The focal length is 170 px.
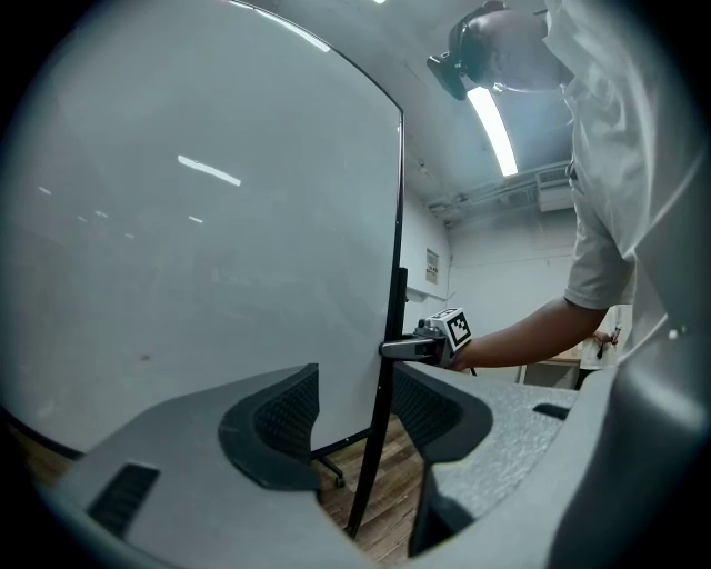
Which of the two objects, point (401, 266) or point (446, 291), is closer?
point (401, 266)

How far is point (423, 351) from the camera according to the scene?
280 millimetres

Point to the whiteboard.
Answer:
(200, 221)

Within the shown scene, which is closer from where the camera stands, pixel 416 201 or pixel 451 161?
pixel 451 161

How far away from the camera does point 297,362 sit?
19.7 centimetres

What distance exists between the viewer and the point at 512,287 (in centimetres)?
233.0

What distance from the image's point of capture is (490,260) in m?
2.724

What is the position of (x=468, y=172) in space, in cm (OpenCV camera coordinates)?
(184.1, -186.1, 219.8)

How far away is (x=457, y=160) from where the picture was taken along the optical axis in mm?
2051

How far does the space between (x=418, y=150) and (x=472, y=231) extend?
2.051 metres

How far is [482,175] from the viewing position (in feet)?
6.991

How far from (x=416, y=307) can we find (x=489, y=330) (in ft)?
4.848

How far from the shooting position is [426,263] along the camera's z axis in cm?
279.8

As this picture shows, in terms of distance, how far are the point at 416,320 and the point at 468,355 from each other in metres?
2.546

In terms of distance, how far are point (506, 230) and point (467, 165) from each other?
1.476m

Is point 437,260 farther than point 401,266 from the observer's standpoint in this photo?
Yes

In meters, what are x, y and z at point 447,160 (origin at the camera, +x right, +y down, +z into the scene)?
(1.405, -1.950, 2.107)

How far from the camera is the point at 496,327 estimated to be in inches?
95.68
